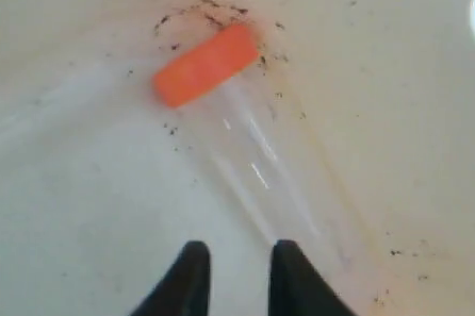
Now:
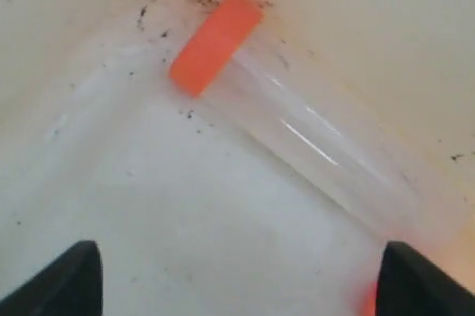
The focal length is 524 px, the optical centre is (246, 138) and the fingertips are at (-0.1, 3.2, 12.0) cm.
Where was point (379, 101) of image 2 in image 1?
[347, 180]
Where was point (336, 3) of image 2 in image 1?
[349, 83]
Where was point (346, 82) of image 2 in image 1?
[322, 152]
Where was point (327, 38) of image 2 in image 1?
[324, 108]
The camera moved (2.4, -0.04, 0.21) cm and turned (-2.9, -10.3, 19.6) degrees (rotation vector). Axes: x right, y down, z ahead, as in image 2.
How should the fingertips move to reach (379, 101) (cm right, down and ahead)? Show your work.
In image 1: (347, 180)
Lens distortion: small
With the camera's turn undone = (347, 180) rotated by (2.9, 10.3, -19.6) degrees = (452, 101)
Parallax in x = 452 - 379 = 73 px
Pixels from centre = 452 - 246 = 206 px
Depth = (focal length * move right - pixels from centre * move ahead) / parallax = (524 * 2.4 - 206 * 0.21) / 73 = (1257.6 - 43.26) / 73 = 1214.34 / 73 = 16.6 cm
Right of the camera = (x - centre x) * depth / focal length = (379 - 246) * 16.6 / 524 = 4.2 cm
Down from the camera = (y - centre y) * depth / focal length = (101 - 138) * 16.6 / 524 = -1.2 cm
From the fingertips = (right, down, depth) - fingertips = (4.2, -1.2, 16.6) - (-0.1, 3.2, 12.0) = (4.3, -4.4, 4.6) cm
Between the fingers? no
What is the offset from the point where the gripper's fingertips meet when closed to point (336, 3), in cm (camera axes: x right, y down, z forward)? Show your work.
In image 1: (349, 83)
Lens distortion: small
With the camera's turn undone = (349, 83) rotated by (2.9, 10.3, -19.6) degrees = (420, 3)
Parallax in x = 420 - 336 = 84 px
Pixels from centre = 420 - 246 = 174 px
Depth = (focal length * move right - pixels from centre * move ahead) / parallax = (524 * 2.4 - 174 * 0.21) / 84 = (1257.6 - 36.54) / 84 = 1221.06 / 84 = 14.5 cm
Right of the camera = (x - centre x) * depth / focal length = (336 - 246) * 14.5 / 524 = 2.5 cm
Down from the camera = (y - centre y) * depth / focal length = (3 - 138) * 14.5 / 524 = -3.7 cm
From the fingertips = (right, down, depth) - fingertips = (2.5, -3.7, 14.5) - (-0.1, 3.2, 12.0) = (2.6, -6.9, 2.5) cm
Between the fingers? no
